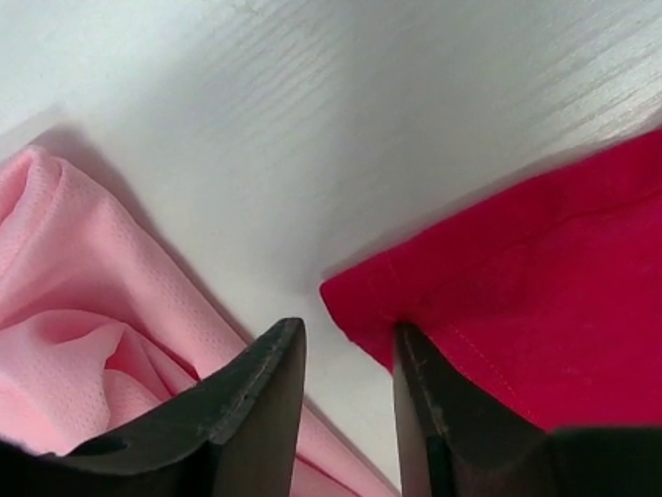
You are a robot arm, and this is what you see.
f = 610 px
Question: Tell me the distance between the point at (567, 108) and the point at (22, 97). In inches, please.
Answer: 4.8

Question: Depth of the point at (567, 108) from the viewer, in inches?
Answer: 4.8

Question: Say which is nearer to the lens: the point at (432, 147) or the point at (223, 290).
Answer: point at (432, 147)

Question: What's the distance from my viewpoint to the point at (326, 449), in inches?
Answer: 7.2

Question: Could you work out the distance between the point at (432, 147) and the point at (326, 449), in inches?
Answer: 3.9

